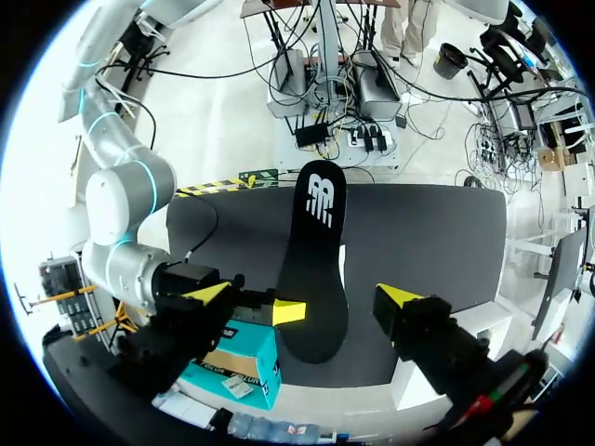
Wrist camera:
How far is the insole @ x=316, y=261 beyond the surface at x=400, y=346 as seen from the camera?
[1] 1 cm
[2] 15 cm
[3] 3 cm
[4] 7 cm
[2] 15 cm
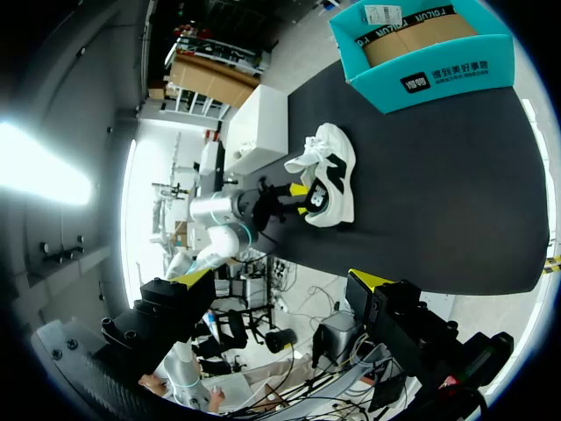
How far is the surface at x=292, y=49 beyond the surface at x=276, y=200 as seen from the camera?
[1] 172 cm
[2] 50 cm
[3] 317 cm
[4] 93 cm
[1] 172 cm
